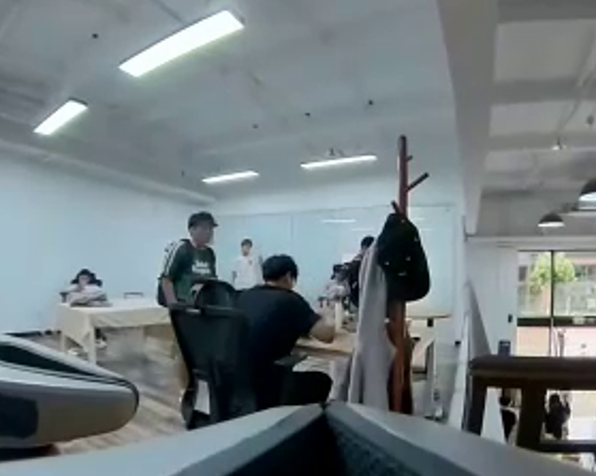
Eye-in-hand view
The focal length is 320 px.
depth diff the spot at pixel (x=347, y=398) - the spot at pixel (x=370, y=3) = -1.5 metres
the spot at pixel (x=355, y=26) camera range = 2.9 metres
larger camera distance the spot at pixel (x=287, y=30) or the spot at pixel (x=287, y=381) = the spot at pixel (x=287, y=30)
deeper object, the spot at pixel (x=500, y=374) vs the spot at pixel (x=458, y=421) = the spot at pixel (x=458, y=421)
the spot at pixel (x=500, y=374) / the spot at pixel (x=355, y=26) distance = 3.3 metres
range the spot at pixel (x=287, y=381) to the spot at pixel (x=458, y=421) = 1.2 metres
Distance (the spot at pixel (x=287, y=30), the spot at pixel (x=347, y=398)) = 3.4 metres
